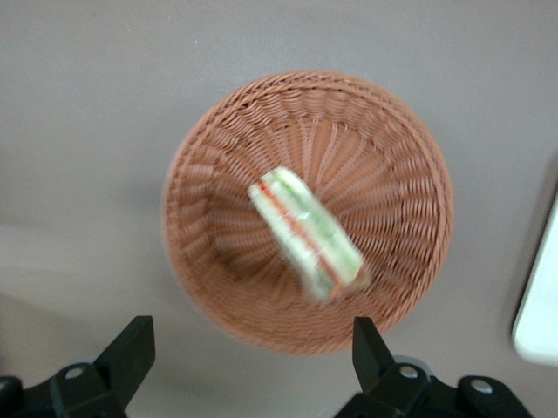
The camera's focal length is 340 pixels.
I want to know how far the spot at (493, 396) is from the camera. 9.1 centimeters
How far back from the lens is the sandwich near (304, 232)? 30.2 centimeters
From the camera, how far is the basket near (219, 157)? 36.3 centimeters
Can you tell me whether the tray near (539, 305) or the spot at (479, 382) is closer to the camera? the spot at (479, 382)
